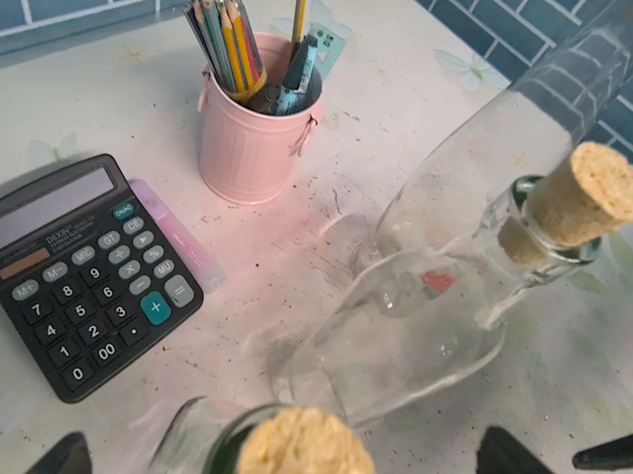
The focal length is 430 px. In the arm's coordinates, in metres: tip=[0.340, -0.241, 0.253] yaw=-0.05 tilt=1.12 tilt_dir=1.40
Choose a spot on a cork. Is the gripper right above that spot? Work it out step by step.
Cork: at (306, 471)
Going straight down, the gripper lands at: (284, 434)
Error right in the picture ~ -0.005 m (as if seen from straight overhead; perspective puts the point's pixel right of the landing spot)
Error up in the picture ~ -0.009 m
Picture right, in the arm's axes = (cos(yaw), sin(yaw)) = (cos(-0.05), sin(-0.05)) = (0.999, -0.050)
Picture up, in the arm's axes = (-sin(yaw), cos(yaw)) = (0.050, 0.999)
Move = error right * picture right + error up * picture up = -0.005 * (0.999, -0.050) + (-0.009) * (0.050, 0.999) = (-0.005, -0.009) m
New position = tip + move = (0.340, -0.241) + (-0.005, -0.009) = (0.335, -0.250) m
Length of the move = sqrt((-0.005)**2 + (-0.009)**2) = 0.010 m
Lined up (within 0.02 m)? 0.010 < 0.02, so yes
